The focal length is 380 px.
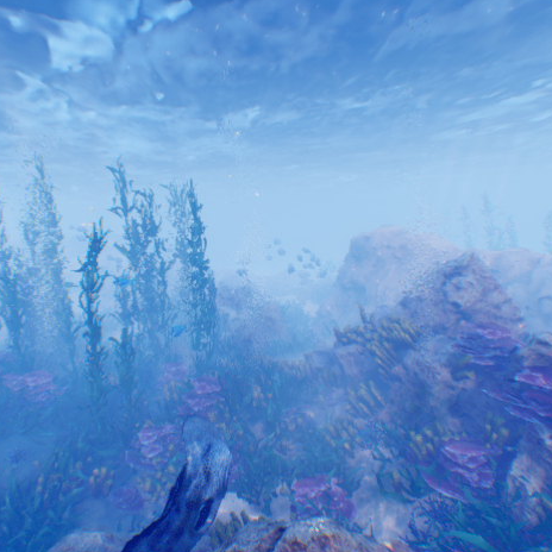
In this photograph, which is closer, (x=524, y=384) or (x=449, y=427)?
(x=524, y=384)

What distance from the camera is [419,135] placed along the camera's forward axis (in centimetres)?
3045

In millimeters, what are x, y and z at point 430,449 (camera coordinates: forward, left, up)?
(8104, -2989, -3410)

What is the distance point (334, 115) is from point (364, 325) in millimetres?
16420

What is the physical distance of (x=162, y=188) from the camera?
50075 millimetres

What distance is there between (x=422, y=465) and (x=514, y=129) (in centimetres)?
3114

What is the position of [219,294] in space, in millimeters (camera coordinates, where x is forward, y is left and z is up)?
(35584, 5491, -1672)

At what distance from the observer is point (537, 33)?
15.4 metres

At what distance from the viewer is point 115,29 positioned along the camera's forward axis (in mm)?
11881

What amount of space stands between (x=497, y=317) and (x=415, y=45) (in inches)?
436

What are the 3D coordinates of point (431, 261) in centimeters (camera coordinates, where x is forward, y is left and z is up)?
(1929, -733, 77)

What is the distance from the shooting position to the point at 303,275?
34.1 m

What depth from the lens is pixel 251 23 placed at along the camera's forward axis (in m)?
12.5

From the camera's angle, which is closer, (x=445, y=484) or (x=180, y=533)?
(x=180, y=533)

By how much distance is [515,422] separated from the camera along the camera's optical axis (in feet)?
27.3

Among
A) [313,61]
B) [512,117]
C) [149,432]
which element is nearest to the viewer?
[149,432]

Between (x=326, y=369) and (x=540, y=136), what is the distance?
33045mm

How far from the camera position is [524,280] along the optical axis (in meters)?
16.1

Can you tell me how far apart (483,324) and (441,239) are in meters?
12.0

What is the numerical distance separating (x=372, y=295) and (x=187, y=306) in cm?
950

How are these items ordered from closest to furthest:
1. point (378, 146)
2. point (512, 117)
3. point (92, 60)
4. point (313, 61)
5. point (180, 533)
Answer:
point (180, 533) → point (92, 60) → point (313, 61) → point (512, 117) → point (378, 146)

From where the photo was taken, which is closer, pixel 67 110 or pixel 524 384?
pixel 524 384

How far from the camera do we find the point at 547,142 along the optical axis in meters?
37.1
